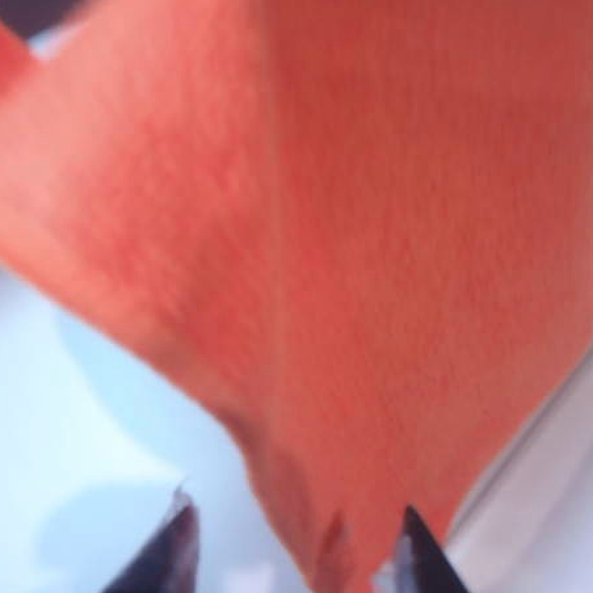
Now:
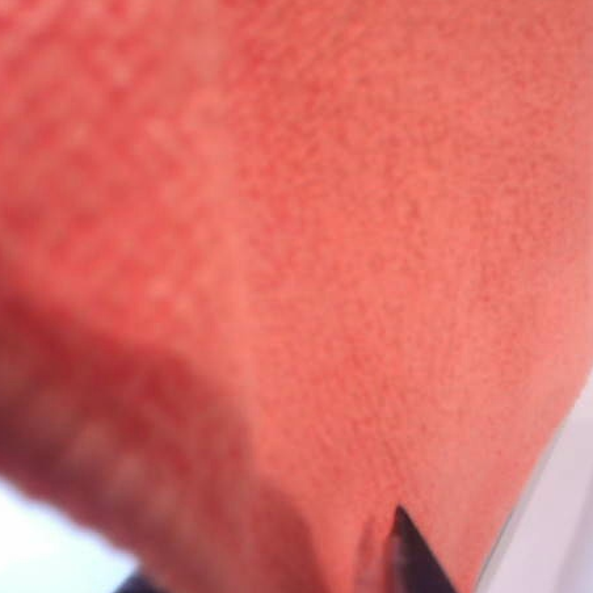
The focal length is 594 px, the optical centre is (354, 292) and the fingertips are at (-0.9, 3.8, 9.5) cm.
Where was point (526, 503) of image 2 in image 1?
[520, 457]
